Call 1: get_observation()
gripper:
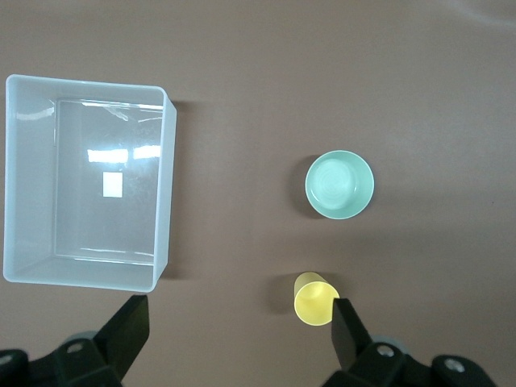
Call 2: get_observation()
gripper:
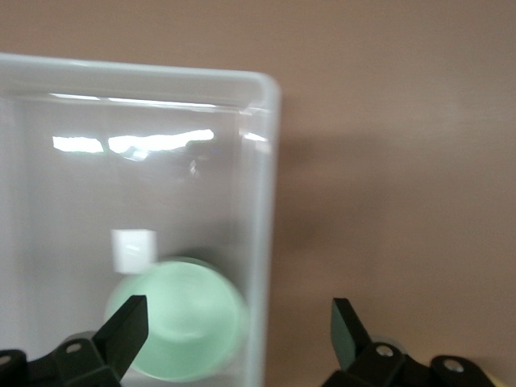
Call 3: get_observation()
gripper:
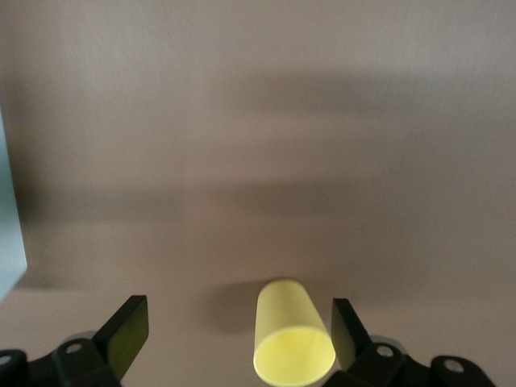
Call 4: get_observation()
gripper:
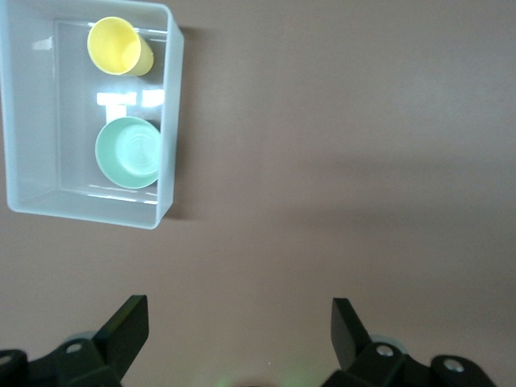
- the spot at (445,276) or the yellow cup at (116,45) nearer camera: The yellow cup at (116,45)
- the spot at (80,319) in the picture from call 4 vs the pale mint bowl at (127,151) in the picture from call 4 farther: The spot at (80,319) in the picture from call 4
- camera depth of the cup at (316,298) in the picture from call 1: 563 mm
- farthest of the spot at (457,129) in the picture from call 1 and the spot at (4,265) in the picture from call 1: The spot at (457,129) in the picture from call 1
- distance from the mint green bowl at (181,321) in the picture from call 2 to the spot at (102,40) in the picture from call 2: 291 mm
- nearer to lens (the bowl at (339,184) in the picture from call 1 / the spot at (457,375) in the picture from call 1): The spot at (457,375) in the picture from call 1
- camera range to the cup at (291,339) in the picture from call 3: 329 mm
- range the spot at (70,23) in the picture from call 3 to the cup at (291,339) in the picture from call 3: 350 mm
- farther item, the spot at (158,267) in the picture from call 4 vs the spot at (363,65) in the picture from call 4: The spot at (158,267) in the picture from call 4
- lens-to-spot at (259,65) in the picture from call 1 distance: 567 mm
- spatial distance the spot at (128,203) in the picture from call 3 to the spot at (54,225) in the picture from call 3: 79 mm
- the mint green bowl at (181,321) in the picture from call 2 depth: 335 mm
